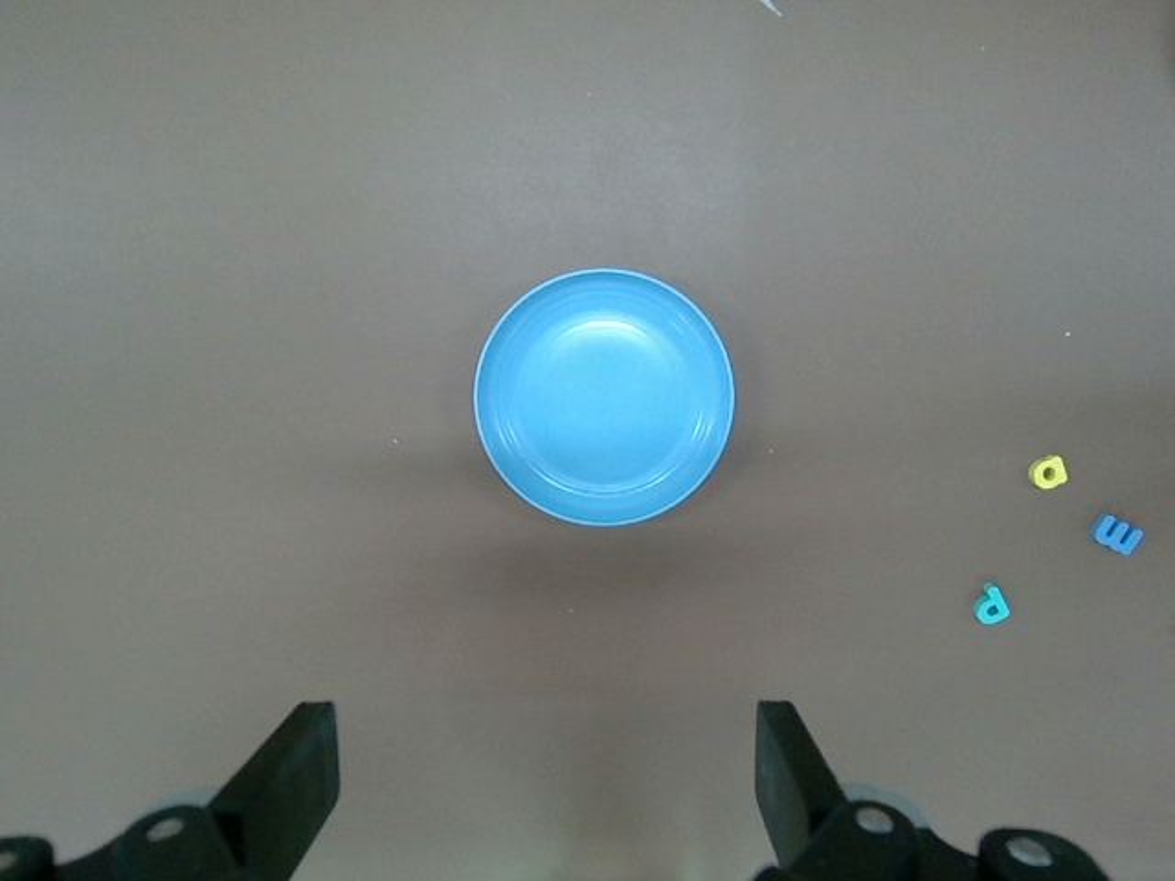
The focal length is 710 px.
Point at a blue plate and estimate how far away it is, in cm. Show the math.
Location: (604, 397)
Opposite edges: (472, 398), (735, 398)
Size in pixels = 735 - 472 = 263 px
Actual size ~ 20.0 cm
Depth = focal length * actual size / size in pixels = 710 * 20.0 / 263 = 54.0 cm
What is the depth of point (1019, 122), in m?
0.523
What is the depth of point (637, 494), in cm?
56.6
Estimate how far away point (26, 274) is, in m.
0.548
